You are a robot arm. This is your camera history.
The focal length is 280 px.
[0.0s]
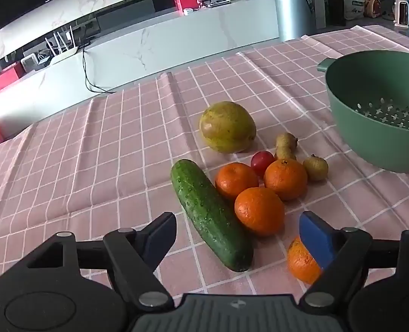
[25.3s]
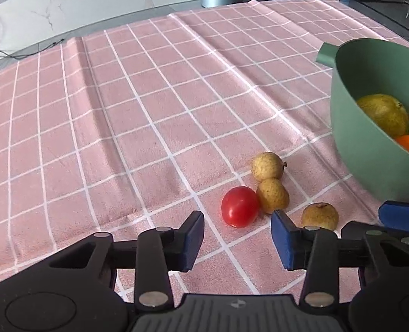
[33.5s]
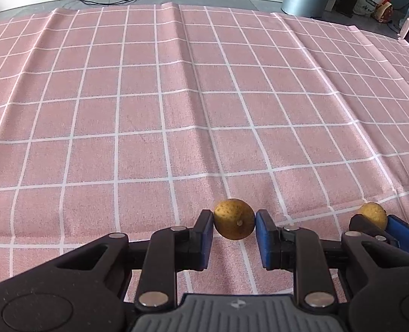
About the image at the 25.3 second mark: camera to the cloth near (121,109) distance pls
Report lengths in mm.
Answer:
It's 282 mm away.
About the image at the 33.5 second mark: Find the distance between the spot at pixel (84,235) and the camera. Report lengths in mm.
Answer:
Looks like 167 mm.
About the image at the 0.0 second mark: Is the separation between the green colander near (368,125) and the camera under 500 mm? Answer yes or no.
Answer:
yes
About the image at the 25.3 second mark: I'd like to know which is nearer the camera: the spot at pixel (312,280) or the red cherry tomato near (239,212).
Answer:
The spot at pixel (312,280) is in front.
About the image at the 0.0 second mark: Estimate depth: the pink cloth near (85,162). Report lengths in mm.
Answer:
418 mm from the camera.
